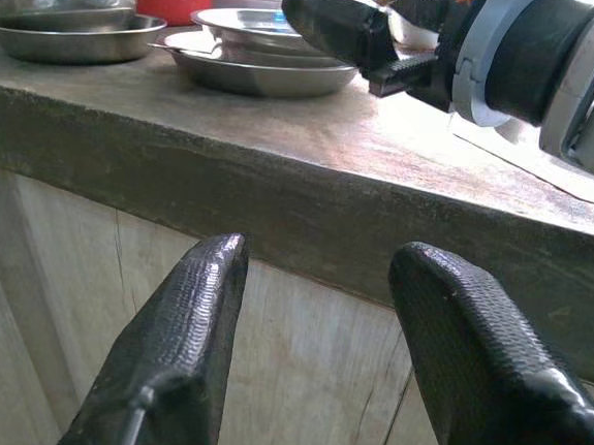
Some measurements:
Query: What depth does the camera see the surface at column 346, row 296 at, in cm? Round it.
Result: 29 cm
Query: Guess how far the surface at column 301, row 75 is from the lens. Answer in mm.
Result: 310 mm
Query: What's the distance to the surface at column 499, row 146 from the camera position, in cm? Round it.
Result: 28 cm
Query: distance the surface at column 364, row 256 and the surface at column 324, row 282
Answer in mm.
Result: 38 mm
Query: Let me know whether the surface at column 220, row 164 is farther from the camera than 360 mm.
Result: no
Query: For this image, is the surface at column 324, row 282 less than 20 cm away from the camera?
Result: no
